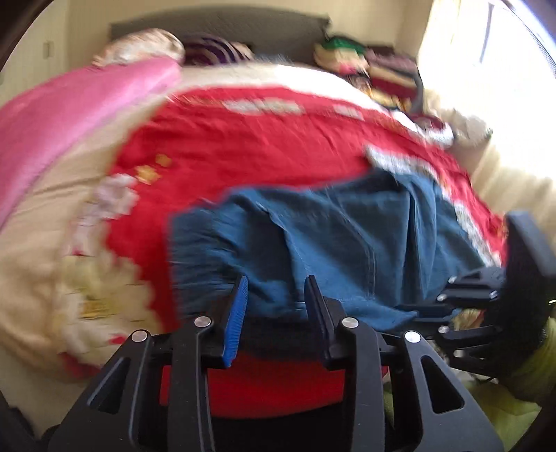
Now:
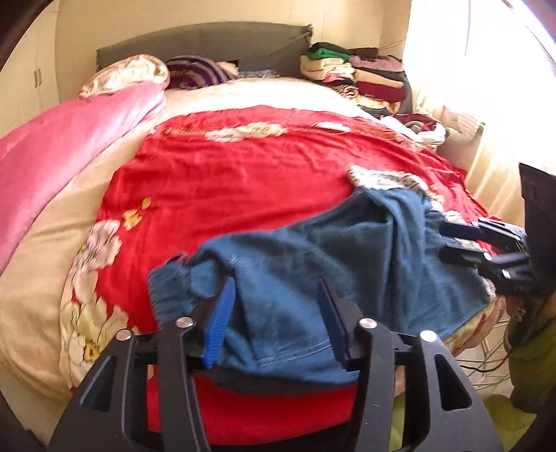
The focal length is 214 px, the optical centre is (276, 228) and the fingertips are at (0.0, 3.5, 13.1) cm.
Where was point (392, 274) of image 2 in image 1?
[410, 244]
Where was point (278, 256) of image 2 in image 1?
[303, 213]
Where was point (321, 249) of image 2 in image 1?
[344, 211]
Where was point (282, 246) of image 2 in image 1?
[307, 204]
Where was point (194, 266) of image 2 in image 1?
[219, 213]
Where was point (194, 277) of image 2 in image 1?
[219, 222]
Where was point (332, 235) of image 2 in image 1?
[354, 201]
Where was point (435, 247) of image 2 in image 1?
[445, 230]
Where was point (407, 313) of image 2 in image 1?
[425, 283]
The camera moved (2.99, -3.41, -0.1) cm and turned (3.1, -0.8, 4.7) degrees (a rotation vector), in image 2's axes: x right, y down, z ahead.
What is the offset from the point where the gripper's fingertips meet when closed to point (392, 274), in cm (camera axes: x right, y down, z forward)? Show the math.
In image 1: (410, 244)
Lens distortion: too large to triangulate
Estimated depth ≈ 21.8 cm
Right of the camera ≈ 13.5 cm
Down from the camera ≈ 5.4 cm
From the fingertips = (right, down, depth) − fingertips = (13.5, 5.4, 21.8) − (0.0, 3.5, 13.1) = (13.5, 1.9, 8.7) cm
Between the fingers? no
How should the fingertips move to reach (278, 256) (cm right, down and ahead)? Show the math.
In image 1: (303, 213)
Lens distortion: small
Without the rotation = (303, 213) rotated by (-3.1, 0.8, -4.7) degrees = (305, 222)
Disparity in y = 222 − 256 = -34 px
Pixels from centre = 222 − 228 = -6 px
Depth = (focal length × move down − pixels from centre × move ahead) / disparity = (214 × (-3.41) − (-6) × (-0.1)) / (-34) = (-729.74 − 0.6) / (-34) = -730.34 / (-34) = 21.5 cm
Right of the camera = (x − centre x) × depth / focal length = (278 − 276) × 21.5 / 214 = 0.2 cm
Down from the camera = (y − centre y) × depth / focal length = (256 − 228) × 21.5 / 214 = 2.8 cm
From the fingertips = (right, down, depth) − fingertips = (0.2, 2.8, 21.5) − (0.0, 3.5, 13.1) = (0.2, -0.7, 8.4) cm
Between the fingers? no
